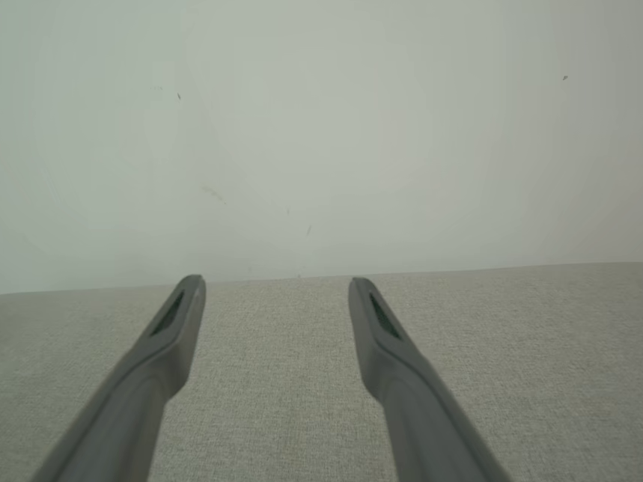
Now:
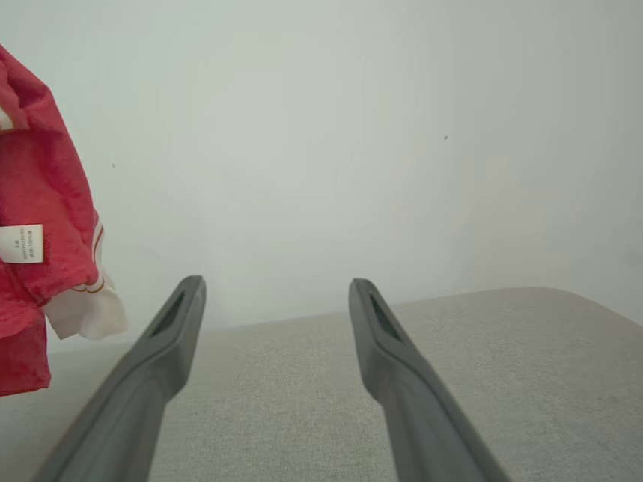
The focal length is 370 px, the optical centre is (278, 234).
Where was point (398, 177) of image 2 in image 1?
[501, 122]
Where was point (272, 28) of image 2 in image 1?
out of view
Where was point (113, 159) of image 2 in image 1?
[178, 88]
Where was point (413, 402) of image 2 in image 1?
on the gripper
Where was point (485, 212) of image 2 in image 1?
[600, 173]
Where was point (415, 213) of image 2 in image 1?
[515, 167]
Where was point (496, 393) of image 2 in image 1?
[635, 386]
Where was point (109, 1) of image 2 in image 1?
out of view
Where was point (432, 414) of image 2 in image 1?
on the gripper
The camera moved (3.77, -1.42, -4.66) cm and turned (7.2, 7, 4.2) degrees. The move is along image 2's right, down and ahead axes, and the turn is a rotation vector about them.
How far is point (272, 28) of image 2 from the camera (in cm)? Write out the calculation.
In image 1: out of view, so can't triangulate
Estimated depth ≈ 53.9 cm
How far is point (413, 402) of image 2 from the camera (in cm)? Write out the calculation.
In image 1: it moves with the camera, so can't triangulate
Estimated depth ≈ 7.0 cm
